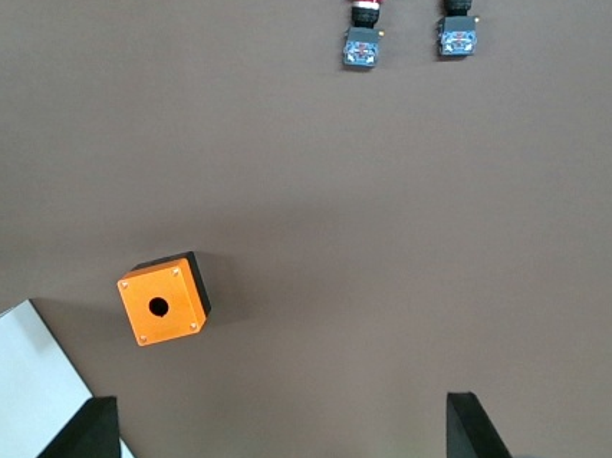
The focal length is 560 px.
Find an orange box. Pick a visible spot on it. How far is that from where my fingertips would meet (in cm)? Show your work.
Where the fingertips would meet: at (282, 404), depth ≈ 16.4 cm
Orange box: at (164, 296), depth ≈ 59.4 cm
Forward = object depth - fingertip depth = 59.4 - 16.4 = 43.0 cm
Right of the fingertips ≈ -15.5 cm
Down from the fingertips ≈ 4.2 cm
Total distance = sqrt(forward^2 + right^2 + down^2) = sqrt(43.0^2 + (-15.5)^2 + 4.2^2) = 45.9 cm
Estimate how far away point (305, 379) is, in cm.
67.6
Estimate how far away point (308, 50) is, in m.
0.61
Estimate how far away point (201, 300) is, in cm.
63.2
